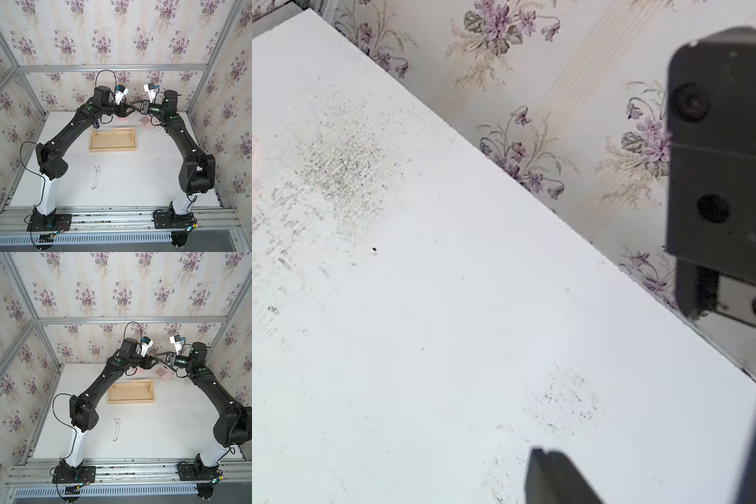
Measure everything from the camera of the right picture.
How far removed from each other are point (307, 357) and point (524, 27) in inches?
15.16

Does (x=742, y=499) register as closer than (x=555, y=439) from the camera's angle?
Yes

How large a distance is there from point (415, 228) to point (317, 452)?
0.207 metres

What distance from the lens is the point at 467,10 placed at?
0.612 meters

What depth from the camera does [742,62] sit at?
11.3 centimetres

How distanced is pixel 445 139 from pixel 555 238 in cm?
15.2

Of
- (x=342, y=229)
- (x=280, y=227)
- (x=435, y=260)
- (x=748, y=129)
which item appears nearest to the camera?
(x=748, y=129)

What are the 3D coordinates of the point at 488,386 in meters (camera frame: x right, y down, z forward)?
(-0.017, 0.101, 0.503)

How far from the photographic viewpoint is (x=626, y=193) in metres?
0.682

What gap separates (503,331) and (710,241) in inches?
16.00

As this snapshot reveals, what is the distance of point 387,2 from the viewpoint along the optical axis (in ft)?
2.097

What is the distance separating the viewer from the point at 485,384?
502 millimetres

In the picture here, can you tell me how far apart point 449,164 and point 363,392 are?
0.252 m

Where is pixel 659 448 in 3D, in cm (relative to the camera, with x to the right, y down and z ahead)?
(12.6, 15.4, 56.7)

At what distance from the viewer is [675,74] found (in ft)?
0.399

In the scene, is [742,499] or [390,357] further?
[390,357]

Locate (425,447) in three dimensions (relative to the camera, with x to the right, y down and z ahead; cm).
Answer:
(-6.2, 13.3, 44.9)

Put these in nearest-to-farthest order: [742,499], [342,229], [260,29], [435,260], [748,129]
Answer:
[742,499] < [748,129] < [342,229] < [435,260] < [260,29]

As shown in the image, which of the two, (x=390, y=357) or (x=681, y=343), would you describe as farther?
(x=681, y=343)

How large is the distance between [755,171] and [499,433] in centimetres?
39.6

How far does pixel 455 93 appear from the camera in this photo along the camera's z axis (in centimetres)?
68.1

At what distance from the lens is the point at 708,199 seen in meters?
0.137

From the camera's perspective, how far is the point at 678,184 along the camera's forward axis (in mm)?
136
